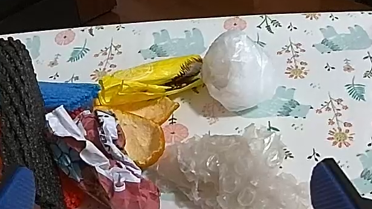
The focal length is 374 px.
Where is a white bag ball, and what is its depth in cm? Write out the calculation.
Pixel: (241, 70)
Opposite edges: (212, 43), (263, 103)
Size in pixels = √((263 − 212)² + (103 − 43)²) = 79 px
Real size ≈ 6.0 cm
Depth = focal length × real size ÷ size in pixels = 374 × 6.0 ÷ 79 = 28.4 cm
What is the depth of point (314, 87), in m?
0.308
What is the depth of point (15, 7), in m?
1.166
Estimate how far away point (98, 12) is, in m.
1.447
